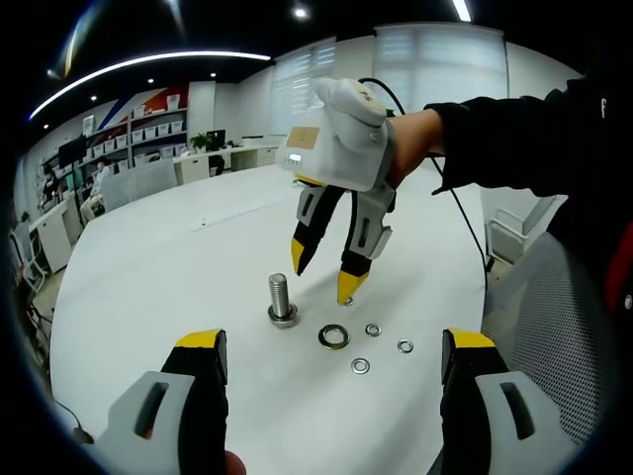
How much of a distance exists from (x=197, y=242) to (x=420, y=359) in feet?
1.454

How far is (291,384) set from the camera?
0.167 meters

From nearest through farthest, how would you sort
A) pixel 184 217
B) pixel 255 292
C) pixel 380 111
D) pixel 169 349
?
pixel 380 111, pixel 169 349, pixel 255 292, pixel 184 217

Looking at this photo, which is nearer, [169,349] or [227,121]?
[169,349]

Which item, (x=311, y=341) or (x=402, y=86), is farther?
(x=402, y=86)

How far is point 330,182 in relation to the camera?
126 millimetres

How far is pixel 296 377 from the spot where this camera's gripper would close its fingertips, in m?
0.103

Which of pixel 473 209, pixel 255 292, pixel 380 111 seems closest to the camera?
pixel 380 111

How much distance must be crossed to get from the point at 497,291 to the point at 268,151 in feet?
10.887

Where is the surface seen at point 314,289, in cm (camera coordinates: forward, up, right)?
(29.3, -6.8, -2.2)

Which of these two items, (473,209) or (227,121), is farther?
(227,121)

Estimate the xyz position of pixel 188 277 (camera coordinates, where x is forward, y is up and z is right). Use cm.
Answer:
(28.4, -5.8, -23.1)

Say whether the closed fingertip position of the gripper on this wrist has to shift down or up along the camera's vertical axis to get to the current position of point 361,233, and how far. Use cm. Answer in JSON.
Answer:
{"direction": "up", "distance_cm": 6.6}

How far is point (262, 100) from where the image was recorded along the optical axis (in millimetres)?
3758

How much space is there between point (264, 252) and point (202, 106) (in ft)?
18.150

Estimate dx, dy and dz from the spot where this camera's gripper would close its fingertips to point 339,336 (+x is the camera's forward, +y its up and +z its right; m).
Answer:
(0.109, -0.051, 0.008)

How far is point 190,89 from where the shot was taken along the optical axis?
3.186 m

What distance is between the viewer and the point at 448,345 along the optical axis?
0.084m

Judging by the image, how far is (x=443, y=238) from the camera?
46.8 centimetres

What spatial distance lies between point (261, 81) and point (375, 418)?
5.413 meters

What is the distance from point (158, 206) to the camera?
572 mm

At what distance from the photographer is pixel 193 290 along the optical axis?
10.31 inches

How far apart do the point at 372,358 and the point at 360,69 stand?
3372mm

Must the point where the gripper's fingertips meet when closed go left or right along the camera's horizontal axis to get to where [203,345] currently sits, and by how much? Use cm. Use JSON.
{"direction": "left", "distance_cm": 6.4}

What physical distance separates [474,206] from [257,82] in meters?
5.179

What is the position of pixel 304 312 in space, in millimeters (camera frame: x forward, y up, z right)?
(254, -89, -32)

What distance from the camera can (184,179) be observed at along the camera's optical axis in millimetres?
2111
